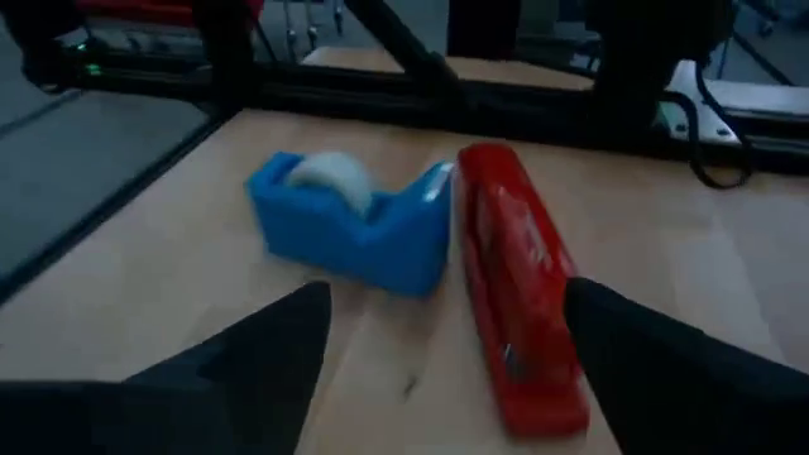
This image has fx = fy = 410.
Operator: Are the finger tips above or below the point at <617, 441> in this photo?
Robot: above
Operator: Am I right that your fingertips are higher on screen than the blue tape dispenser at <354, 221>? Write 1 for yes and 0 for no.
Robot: 0
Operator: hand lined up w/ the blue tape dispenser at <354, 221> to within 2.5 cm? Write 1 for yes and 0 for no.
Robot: 0
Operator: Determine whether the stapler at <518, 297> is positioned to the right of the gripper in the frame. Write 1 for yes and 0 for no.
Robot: 1
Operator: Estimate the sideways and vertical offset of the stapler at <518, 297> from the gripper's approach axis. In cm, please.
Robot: 3.7 cm to the right and 3.1 cm down
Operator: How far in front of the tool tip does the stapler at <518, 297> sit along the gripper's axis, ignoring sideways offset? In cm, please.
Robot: ~5.4 cm
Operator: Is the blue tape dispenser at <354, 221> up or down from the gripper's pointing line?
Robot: down
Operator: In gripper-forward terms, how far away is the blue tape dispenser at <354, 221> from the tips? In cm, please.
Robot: ~11.8 cm
